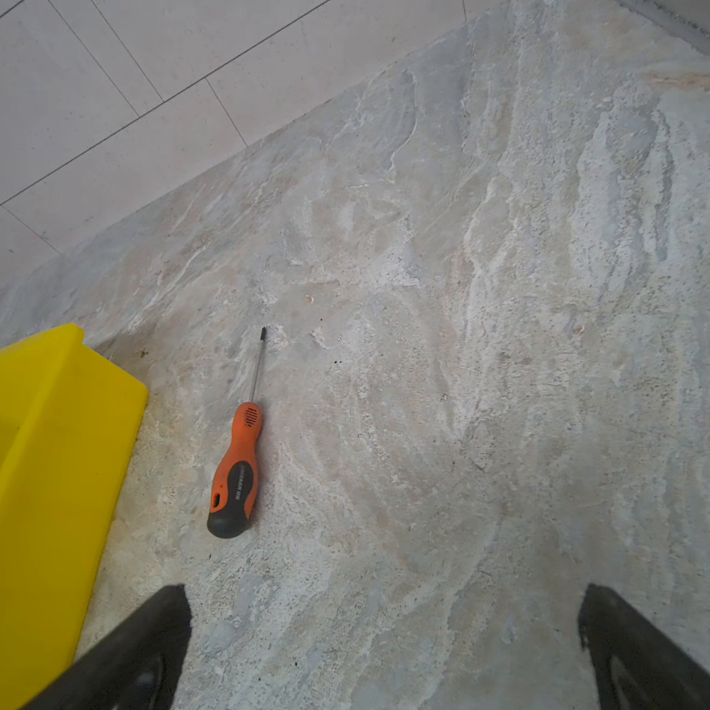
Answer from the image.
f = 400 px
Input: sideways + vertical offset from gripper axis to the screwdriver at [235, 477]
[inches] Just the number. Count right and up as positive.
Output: [-3.4, -2.7]
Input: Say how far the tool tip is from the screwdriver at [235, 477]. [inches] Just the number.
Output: 6.5
